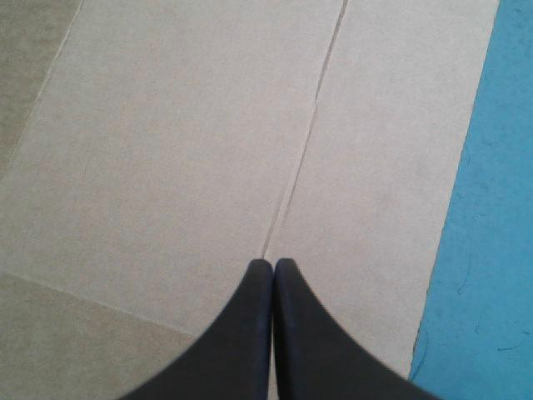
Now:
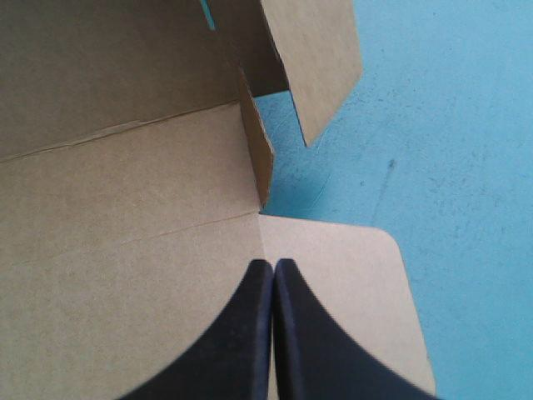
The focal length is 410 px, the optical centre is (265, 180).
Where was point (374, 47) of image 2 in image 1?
out of view
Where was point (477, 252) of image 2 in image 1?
out of view
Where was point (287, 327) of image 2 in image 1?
on the gripper
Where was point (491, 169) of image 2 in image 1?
out of view
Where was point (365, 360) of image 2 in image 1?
on the gripper
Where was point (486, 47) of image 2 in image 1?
out of view
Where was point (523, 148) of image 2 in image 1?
out of view
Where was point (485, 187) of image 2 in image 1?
out of view
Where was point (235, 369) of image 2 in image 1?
on the gripper
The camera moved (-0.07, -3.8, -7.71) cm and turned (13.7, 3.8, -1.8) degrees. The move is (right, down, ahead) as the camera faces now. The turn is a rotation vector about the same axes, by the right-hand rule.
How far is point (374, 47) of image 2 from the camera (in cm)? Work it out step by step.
Match in image 1: out of view, so can't triangulate
Depth by eye ≈ 47.1 cm
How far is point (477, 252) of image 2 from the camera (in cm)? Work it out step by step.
Match in image 1: out of view, so can't triangulate
Depth by eye ≈ 36.6 cm
